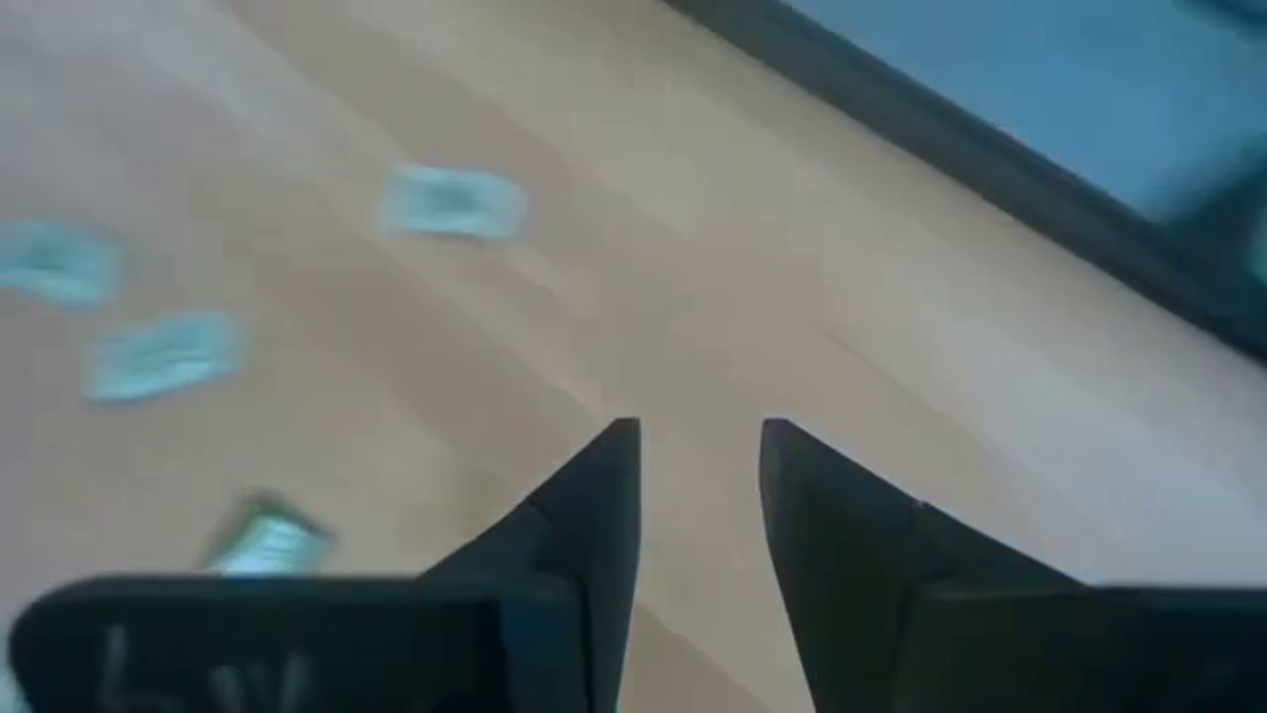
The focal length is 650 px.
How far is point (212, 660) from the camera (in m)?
0.04
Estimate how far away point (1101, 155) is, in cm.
29.8
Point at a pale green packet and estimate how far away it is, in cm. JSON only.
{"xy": [274, 543], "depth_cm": 27.4}
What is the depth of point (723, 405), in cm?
28.3
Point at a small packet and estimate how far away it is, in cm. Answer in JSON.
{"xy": [456, 201], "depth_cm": 31.4}
